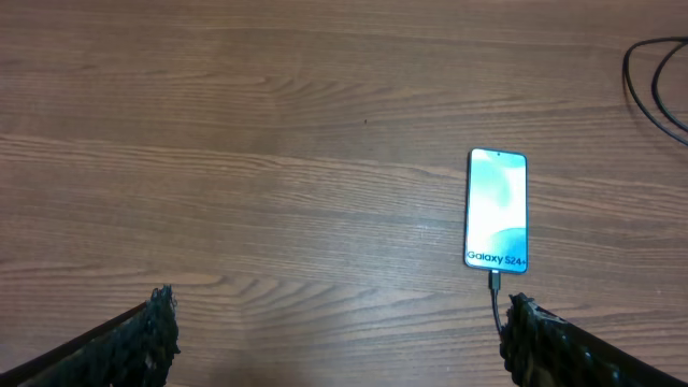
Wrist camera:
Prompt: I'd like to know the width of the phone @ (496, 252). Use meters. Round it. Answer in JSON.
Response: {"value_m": 0.08}

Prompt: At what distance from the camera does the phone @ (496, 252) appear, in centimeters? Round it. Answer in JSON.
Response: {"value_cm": 43}

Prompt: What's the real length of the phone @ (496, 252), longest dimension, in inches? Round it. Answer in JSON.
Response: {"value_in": 6}

